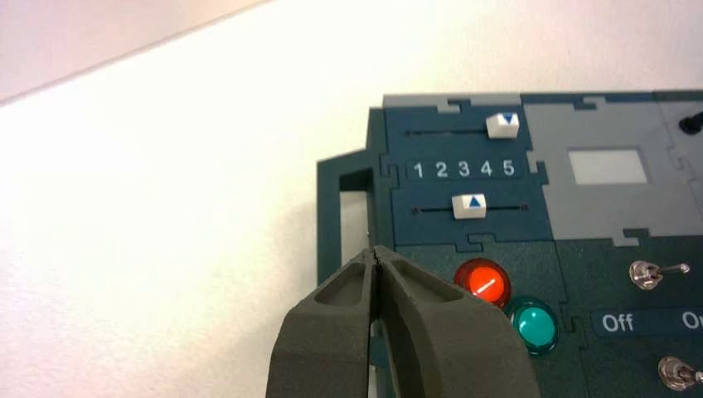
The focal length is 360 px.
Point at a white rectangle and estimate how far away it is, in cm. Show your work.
Pixel: (603, 166)
Edge pixels: (572, 167), (643, 167)
Size in the image = 643 - 572 = 71 px
Physical size ≈ 5.0 cm
Distance = focal length · physical size / size in the image = 360 · 5.0 / 71 = 25.4 cm
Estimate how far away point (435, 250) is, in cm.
21.9
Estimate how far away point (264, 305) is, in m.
0.291
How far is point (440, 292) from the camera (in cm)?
9.5
